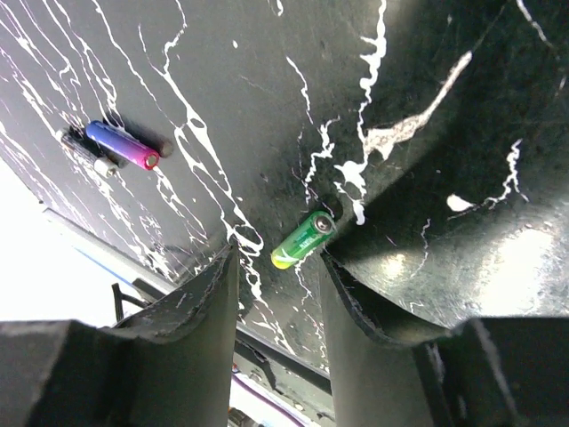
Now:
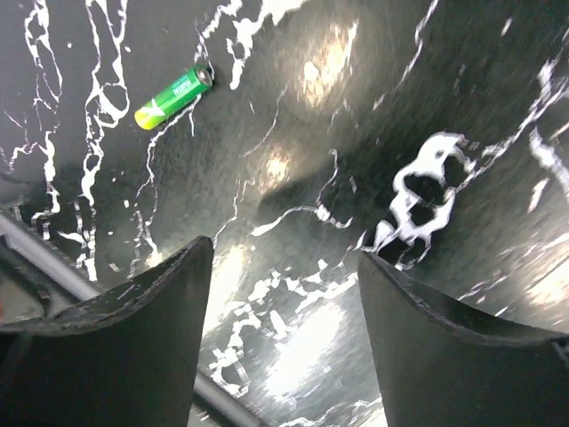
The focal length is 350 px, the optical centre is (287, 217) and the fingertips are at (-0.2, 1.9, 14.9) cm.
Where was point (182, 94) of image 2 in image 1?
[306, 245]
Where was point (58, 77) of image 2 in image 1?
[199, 223]
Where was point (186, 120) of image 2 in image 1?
[321, 252]
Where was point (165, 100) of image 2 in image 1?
[293, 250]
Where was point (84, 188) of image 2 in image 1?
[256, 295]
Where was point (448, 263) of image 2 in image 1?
out of view
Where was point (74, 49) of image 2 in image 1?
[199, 202]
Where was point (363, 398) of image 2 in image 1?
out of view
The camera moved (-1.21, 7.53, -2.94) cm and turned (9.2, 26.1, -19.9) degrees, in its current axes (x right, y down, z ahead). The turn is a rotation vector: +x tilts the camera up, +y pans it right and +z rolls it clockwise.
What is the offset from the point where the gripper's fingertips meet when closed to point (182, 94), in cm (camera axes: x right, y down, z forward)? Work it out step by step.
Same point in image 1: (306, 245)
Lens distortion: small
Corrected for the turn = (306, 245) rotated by (-9.2, -26.1, 19.9) degrees = (116, 283)
Shift in y = 283 - 94 = 189 px
Pixels from centre = 283 - 217 = 66 px
Depth = (focal length * move down - pixels from centre * move ahead) / shift = (350 * 7.53 - 66 * (-2.94)) / 189 = (2635.5 - (-194.04)) / 189 = 2829.54 / 189 = 15.0 cm
Right of the camera = (x - centre x) * depth / focal length = (182 - 287) * 15.0 / 350 = -4.5 cm
Down from the camera = (y - centre y) * depth / focal length = (94 - 217) * 15.0 / 350 = -5.3 cm
Offset = (right, down, depth) - fingertips = (-4.5, -5.3, 15.0) - (-0.2, 1.9, 14.9) = (-4.3, -7.2, 0.1) cm
Between the fingers? no
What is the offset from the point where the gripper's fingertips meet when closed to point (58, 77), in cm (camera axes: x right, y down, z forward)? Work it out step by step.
Same point in image 1: (199, 223)
Lens distortion: small
Corrected for the turn = (199, 223) rotated by (-9.2, -26.1, 19.9) degrees = (-14, 217)
Shift in y = 217 - 77 = 140 px
Pixels from centre = 217 - 217 = 0 px
Depth = (focal length * move down - pixels from centre * move ahead) / shift = (350 * 7.53 - 0 * (-2.94)) / 140 = (2635.5 - 0) / 140 = 2635.5 / 140 = 18.8 cm
Right of the camera ≈ -12.5 cm
Down from the camera ≈ -7.7 cm
Offset = (right, down, depth) - fingertips = (-12.5, -7.7, 18.8) - (-0.2, 1.9, 14.9) = (-12.3, -9.6, 3.9) cm
Between the fingers? no
